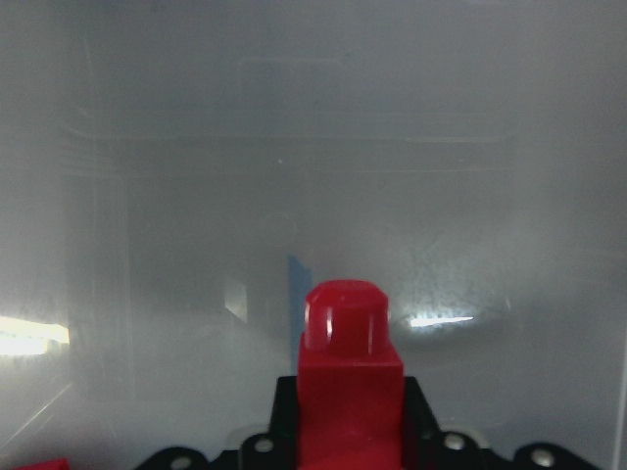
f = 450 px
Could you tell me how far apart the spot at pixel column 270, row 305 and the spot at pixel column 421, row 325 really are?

Estimated: 6.5 cm.

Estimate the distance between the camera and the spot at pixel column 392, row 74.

Around 17.8 cm.

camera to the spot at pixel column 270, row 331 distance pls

About 19.1 cm.

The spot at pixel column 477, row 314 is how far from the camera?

19.4 cm from the camera.

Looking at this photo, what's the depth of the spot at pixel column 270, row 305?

18.9 cm.

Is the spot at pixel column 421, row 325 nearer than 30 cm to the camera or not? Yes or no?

yes

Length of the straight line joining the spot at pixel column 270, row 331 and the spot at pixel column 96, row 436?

Roughly 8.8 cm.

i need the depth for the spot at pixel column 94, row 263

Roughly 18.3 cm.

